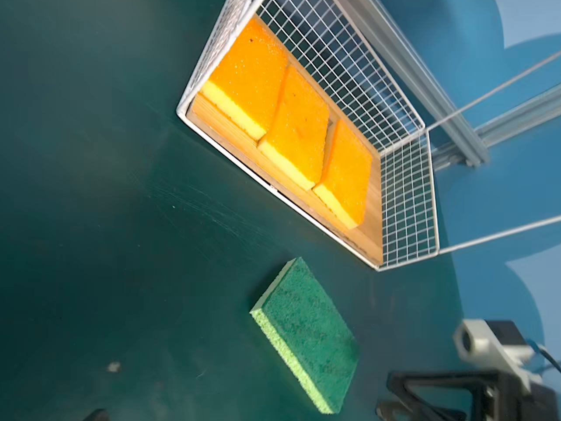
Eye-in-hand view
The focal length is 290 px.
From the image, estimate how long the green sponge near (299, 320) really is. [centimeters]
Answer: 11.6 cm
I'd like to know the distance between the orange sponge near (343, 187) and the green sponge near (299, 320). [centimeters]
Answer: 14.5 cm
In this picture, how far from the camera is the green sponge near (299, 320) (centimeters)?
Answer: 24.5 cm
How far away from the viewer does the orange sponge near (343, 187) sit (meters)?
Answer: 0.315 m
